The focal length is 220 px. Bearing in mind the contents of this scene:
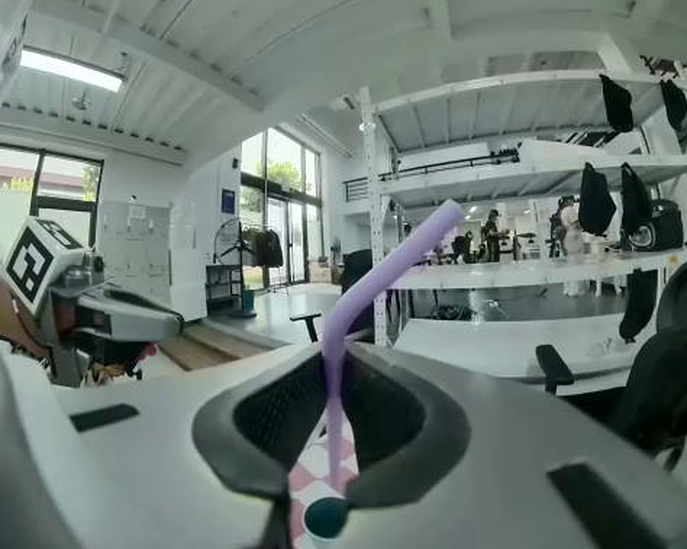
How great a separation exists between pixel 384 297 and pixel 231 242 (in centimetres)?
332.9

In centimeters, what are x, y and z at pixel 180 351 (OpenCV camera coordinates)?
(-179.7, 92.4, 208.8)

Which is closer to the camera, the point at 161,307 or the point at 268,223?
the point at 161,307

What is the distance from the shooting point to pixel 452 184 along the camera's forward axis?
31.23 inches

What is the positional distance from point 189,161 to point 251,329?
2712 mm

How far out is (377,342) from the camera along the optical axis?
38.85 inches

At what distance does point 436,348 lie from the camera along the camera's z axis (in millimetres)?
1011

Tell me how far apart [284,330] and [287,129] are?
16.247ft

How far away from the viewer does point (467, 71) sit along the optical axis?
2979 mm

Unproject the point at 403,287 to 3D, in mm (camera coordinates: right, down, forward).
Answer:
(253, 58, 911)

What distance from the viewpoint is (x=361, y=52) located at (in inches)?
48.97

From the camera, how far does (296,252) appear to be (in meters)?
5.608

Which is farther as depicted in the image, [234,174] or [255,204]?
[255,204]

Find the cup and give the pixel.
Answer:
[325,517]

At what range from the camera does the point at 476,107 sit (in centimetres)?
78.9

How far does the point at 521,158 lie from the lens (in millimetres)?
4156

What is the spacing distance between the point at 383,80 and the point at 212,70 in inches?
59.87

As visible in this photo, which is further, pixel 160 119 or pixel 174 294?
pixel 174 294

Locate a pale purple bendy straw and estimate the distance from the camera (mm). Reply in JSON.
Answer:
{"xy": [334, 370], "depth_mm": 97}
